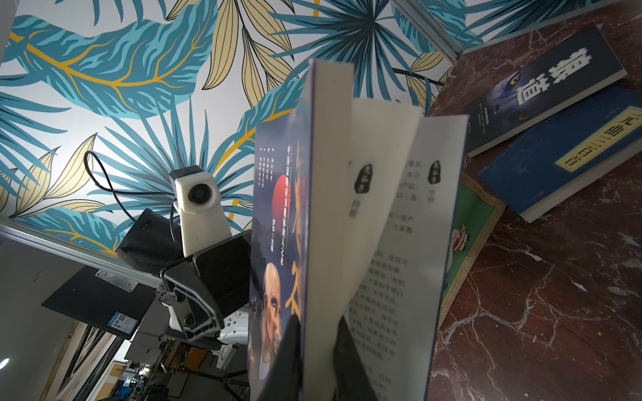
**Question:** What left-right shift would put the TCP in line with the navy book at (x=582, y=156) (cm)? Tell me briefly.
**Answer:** For the navy book at (x=582, y=156): 36.5cm right.

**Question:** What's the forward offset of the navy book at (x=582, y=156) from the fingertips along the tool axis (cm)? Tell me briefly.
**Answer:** About 24.0cm along the axis.

